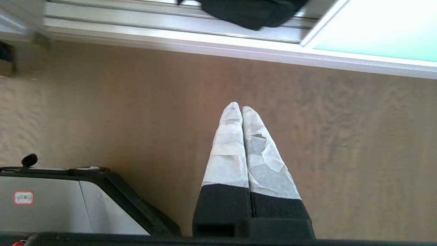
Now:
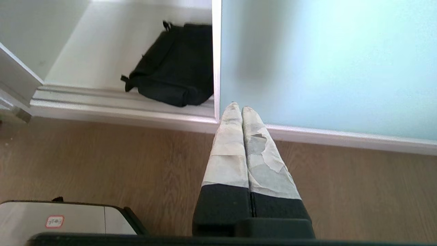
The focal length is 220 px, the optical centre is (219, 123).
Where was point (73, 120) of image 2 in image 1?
[106, 46]
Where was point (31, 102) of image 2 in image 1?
[45, 22]
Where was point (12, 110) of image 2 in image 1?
[26, 35]
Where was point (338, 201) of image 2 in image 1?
[433, 148]
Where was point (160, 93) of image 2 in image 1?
[235, 9]
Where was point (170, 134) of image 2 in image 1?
[233, 64]
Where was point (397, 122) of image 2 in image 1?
out of view
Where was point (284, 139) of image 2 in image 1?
[377, 72]
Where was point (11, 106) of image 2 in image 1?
[23, 29]
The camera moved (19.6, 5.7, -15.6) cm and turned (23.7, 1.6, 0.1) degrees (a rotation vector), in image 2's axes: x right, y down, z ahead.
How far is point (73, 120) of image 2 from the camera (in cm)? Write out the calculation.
Match in image 1: (106, 46)
Lens distortion: small
With the camera's turn undone = (106, 46) rotated by (-23.7, -1.6, -0.1) degrees = (104, 140)
Shift in x = 104 - 73 = 31 px
Pixels from centre = 104 - 219 = -115 px
Depth = (focal length * move right - pixels from centre * move ahead) / shift = (220 * 19.6 - (-115) * (-15.6)) / 31 = (4312 - 1794) / 31 = 2518 / 31 = 81.2 cm
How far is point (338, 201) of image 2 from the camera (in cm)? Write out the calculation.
Match in image 1: (433, 148)
Lens distortion: too large to triangulate
Depth ~ 68.6 cm
